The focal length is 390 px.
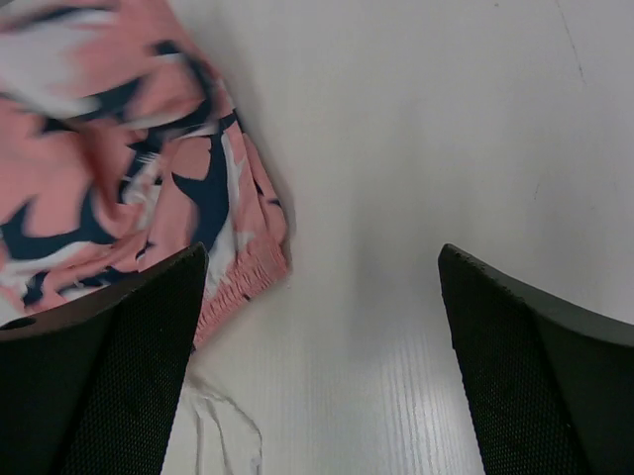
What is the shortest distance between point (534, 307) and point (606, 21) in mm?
328

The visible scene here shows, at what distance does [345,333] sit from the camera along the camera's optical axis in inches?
11.62

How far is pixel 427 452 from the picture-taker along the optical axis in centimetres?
25.3

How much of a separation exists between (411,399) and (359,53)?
313 mm

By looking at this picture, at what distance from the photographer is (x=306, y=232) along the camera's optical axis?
0.329m

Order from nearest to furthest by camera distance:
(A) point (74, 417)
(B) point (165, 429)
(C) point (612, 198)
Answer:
(A) point (74, 417) < (B) point (165, 429) < (C) point (612, 198)

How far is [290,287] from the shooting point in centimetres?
31.9

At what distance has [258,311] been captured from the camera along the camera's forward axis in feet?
1.061

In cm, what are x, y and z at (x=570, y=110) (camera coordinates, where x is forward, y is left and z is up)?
(28.5, -18.7, 9.3)

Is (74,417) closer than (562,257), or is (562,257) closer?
(74,417)

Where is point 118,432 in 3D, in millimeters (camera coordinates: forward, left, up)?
(80, 44, -43)

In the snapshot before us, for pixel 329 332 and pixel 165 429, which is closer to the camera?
pixel 165 429

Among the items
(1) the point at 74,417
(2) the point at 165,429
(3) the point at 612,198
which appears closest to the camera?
(1) the point at 74,417

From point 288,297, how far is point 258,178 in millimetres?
102

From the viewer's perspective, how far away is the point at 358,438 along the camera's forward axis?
270 mm

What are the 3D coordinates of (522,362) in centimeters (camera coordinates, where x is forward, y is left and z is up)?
(8.5, -4.5, -2.9)

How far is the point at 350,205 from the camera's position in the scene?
12.78 inches

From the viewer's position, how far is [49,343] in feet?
0.203

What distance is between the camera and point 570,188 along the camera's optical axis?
0.884 ft

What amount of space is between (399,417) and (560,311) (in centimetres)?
21.6

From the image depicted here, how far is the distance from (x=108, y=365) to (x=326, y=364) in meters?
0.233

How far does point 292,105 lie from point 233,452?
317 mm

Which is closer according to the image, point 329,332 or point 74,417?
point 74,417
